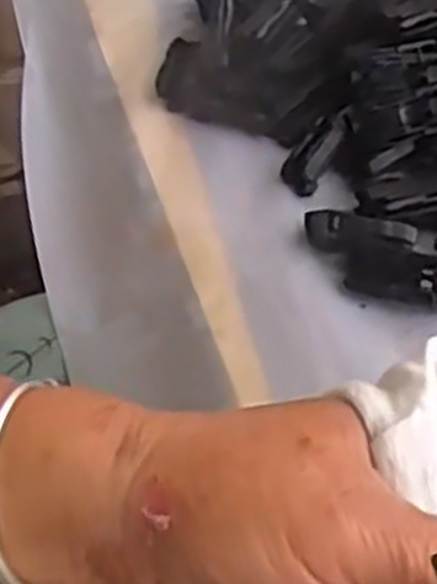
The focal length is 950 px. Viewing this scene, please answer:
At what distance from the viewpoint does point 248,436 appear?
252 mm

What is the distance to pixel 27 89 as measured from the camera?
0.518 m

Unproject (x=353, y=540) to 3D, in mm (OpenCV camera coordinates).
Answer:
(31, 56, 232)

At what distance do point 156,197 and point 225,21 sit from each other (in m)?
0.104

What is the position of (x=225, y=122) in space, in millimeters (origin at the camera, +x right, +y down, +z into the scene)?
(4, -83, 461)

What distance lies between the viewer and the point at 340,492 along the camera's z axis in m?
0.239

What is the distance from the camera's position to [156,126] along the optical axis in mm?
474

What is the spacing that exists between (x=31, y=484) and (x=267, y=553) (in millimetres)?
75

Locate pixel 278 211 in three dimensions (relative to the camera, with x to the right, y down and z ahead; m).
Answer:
(0.027, -0.037, 0.427)

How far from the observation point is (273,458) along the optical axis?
0.246 metres

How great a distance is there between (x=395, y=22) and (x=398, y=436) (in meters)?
0.250

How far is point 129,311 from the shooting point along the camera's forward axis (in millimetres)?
434

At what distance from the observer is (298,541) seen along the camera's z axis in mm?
234

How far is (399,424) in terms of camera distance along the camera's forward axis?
9.85 inches

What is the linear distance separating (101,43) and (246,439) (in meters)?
0.330

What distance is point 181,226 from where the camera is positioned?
1.400ft

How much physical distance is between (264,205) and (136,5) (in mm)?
180

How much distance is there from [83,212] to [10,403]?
0.204 metres
